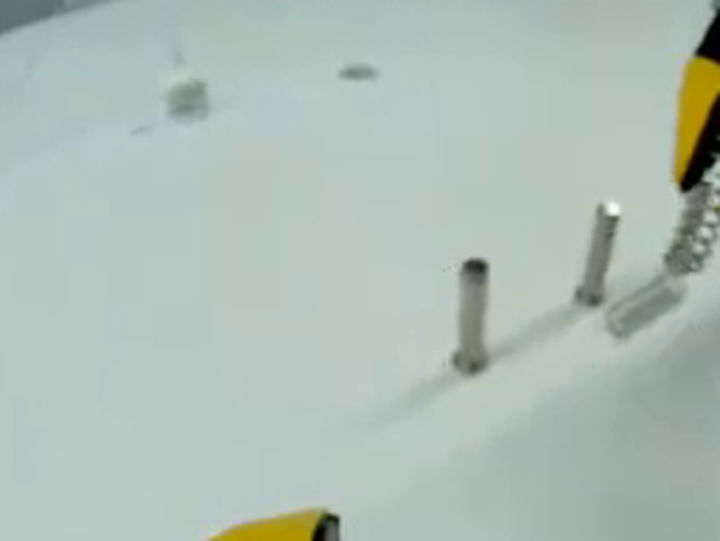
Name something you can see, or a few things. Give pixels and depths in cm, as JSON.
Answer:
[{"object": "held spring", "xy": [701, 220], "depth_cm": 17.7}]

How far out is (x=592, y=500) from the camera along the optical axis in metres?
0.207

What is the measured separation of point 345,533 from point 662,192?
1.019 feet

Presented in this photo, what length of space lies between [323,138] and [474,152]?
11.5 centimetres

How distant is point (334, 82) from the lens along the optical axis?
0.530m

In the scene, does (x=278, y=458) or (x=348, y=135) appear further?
(x=348, y=135)

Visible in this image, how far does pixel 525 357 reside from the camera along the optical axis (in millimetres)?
269

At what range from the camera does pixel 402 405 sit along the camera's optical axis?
25.4 cm

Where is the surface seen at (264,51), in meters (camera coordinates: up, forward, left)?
(0.230, 0.615, 0.114)

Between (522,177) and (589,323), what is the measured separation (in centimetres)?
14.1

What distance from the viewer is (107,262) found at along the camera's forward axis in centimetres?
34.4

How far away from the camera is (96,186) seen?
1.359 ft

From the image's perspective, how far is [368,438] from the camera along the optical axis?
242mm

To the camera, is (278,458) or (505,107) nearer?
(278,458)

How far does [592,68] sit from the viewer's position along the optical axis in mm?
561

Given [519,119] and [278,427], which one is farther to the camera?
[519,119]

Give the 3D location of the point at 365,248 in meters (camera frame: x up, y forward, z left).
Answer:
(0.013, 0.341, -0.003)

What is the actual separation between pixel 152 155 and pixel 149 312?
180mm
